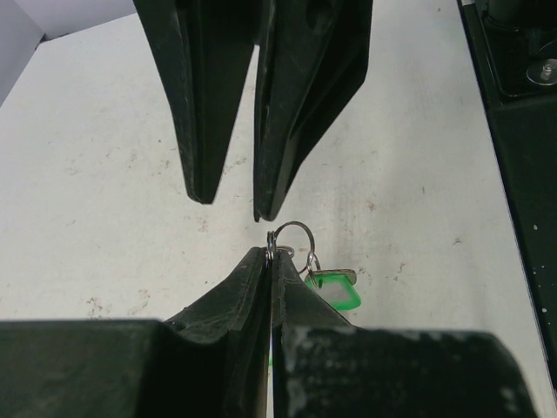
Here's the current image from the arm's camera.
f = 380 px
Of the pair pixel column 224, row 79 and pixel column 395, row 159, the one farther out is pixel column 395, row 159.
The vector from pixel column 224, row 79 to pixel column 243, row 305 has a length of 9.0 centimeters.
The camera sees pixel column 551, row 43 at a depth of 30.2 centimeters.
Seen from the camera, pixel column 243, row 305 lies at a depth of 8.8 centimeters.
Pixel column 198, row 101 sits 13.3 centimeters from the camera.
The range from the camera to pixel column 526, row 158 is 28.3 centimeters.
